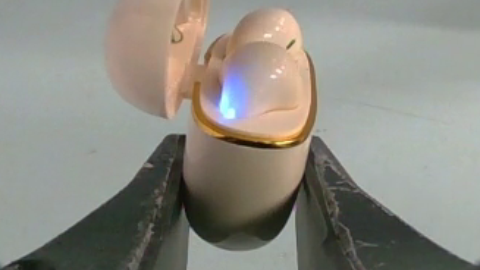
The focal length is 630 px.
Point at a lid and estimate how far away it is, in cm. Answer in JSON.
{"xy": [153, 40], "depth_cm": 10.7}
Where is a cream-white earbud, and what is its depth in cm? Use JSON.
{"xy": [262, 74], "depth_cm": 11.1}
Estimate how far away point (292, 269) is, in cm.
40.9
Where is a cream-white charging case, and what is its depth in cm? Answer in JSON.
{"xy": [244, 159], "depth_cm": 10.6}
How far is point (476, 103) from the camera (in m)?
0.478
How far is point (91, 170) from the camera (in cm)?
46.1
